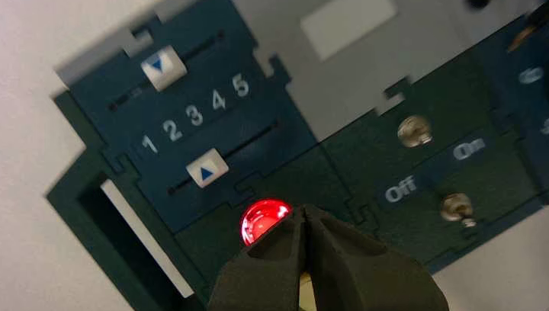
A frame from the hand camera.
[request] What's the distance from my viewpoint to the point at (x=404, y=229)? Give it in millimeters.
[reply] 193 mm.
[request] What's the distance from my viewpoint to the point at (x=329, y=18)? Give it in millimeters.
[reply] 177 mm.
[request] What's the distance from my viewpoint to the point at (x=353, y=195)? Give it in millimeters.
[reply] 189 mm.
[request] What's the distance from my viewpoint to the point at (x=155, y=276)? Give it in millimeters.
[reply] 206 mm.
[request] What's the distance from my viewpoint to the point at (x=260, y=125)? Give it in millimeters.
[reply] 182 mm.
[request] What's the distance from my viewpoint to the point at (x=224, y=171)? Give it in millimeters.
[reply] 180 mm.
